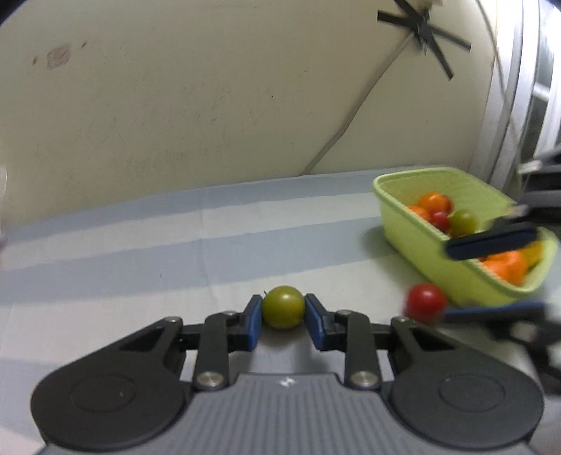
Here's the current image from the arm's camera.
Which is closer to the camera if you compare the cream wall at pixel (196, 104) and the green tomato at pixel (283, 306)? The green tomato
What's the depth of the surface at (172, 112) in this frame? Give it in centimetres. Approx. 26.8 cm
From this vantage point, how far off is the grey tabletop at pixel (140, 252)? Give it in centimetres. Approx. 21.7 cm
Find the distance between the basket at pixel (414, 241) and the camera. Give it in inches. Approx. 7.6 in
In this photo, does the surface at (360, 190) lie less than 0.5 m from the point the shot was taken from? Yes
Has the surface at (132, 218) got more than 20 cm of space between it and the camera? Yes
